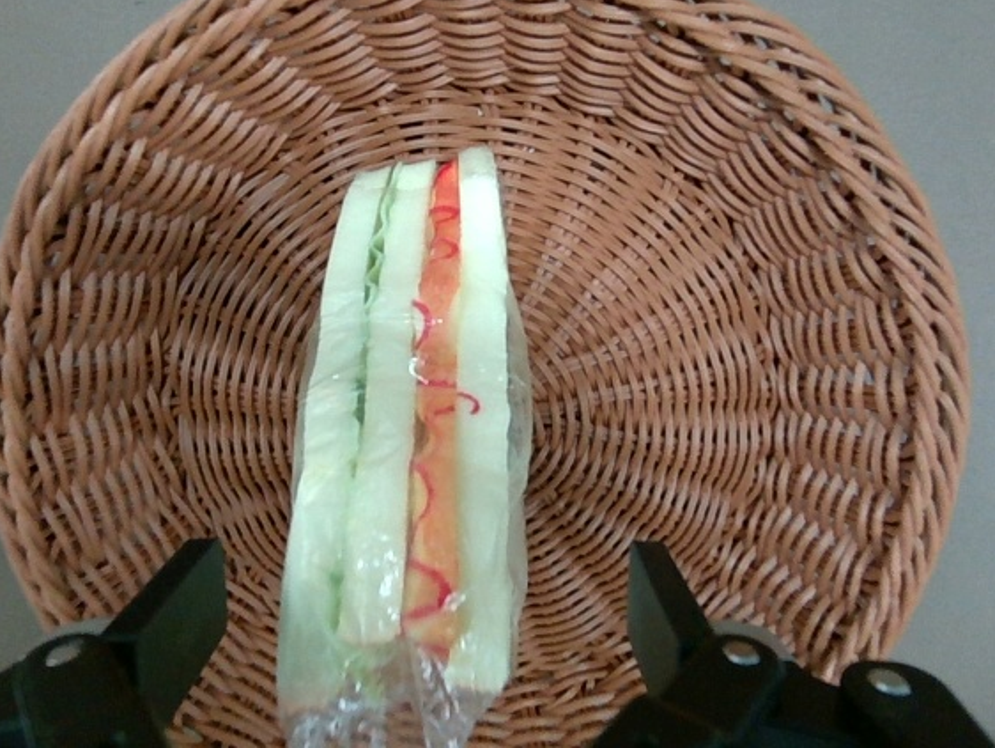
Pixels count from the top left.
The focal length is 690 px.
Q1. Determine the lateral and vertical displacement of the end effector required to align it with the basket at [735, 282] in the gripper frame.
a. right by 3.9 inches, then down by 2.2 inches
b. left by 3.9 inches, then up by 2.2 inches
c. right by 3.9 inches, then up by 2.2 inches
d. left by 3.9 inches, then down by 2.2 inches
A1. c. right by 3.9 inches, then up by 2.2 inches

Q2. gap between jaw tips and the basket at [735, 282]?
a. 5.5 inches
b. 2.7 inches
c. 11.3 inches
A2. a. 5.5 inches

